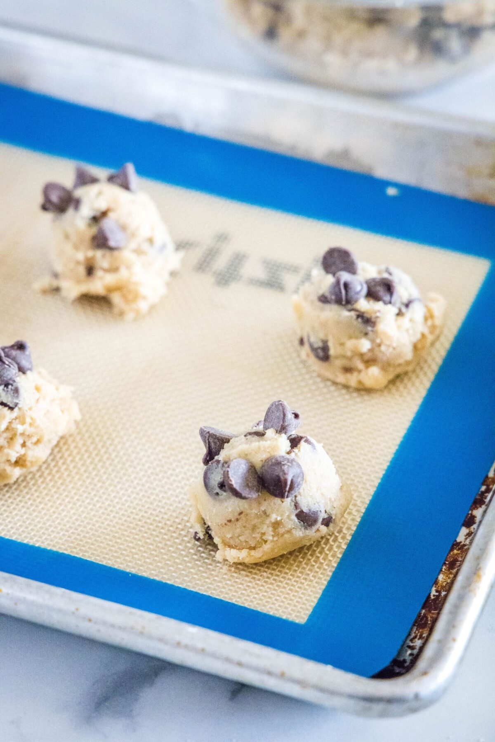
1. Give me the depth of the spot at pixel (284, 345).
~49.5 centimetres
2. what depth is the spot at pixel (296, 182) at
~55.5 centimetres
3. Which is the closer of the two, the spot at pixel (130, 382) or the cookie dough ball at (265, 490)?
The cookie dough ball at (265, 490)
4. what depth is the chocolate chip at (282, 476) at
~40.4 centimetres
